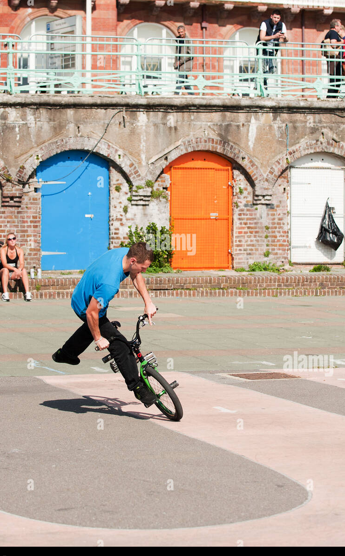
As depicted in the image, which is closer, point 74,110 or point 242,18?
point 74,110

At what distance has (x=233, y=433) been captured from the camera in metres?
7.47

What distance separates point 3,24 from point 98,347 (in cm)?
2868

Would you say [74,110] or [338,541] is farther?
[74,110]

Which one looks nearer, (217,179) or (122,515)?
(122,515)

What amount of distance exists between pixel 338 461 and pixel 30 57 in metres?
21.7

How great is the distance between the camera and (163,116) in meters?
21.9

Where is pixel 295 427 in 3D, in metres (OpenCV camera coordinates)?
(1.06, 1.29, 7.67)

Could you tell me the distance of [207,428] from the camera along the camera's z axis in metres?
7.66

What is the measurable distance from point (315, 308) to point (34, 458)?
11.8 meters

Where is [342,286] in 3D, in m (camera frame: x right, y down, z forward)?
(4.06, 0.20, 21.20)

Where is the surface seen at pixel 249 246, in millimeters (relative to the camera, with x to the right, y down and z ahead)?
(2004, -821, 23057)

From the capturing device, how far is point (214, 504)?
5.52 meters

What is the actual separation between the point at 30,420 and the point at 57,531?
9.74ft

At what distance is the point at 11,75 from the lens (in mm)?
20987

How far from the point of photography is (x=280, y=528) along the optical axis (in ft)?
16.7

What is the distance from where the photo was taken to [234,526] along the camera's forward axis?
511 cm

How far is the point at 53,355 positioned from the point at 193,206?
1461cm

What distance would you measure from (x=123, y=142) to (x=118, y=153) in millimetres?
309

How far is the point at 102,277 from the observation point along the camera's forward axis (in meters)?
7.63
